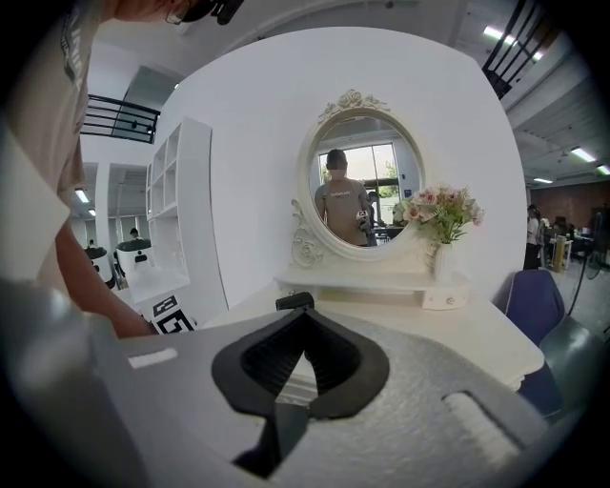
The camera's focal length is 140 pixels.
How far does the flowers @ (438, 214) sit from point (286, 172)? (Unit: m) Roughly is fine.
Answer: 0.60m.
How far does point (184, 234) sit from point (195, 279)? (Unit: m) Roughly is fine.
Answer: 0.29m.
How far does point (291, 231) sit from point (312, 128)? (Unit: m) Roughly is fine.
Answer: 0.46m.
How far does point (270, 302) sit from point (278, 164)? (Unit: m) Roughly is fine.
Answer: 0.62m.
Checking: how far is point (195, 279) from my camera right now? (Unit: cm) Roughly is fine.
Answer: 78cm.
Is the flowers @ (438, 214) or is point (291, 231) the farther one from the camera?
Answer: Point (291, 231).
